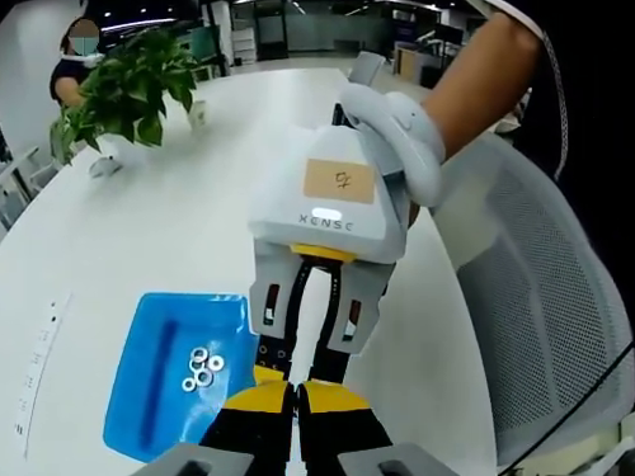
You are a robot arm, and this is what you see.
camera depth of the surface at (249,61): 5.4 metres.
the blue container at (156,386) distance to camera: 0.2 metres.
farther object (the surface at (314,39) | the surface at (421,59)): The surface at (314,39).
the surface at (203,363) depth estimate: 0.2 metres.
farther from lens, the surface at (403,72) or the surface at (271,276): The surface at (403,72).
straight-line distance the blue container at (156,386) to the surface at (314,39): 6.8 metres.
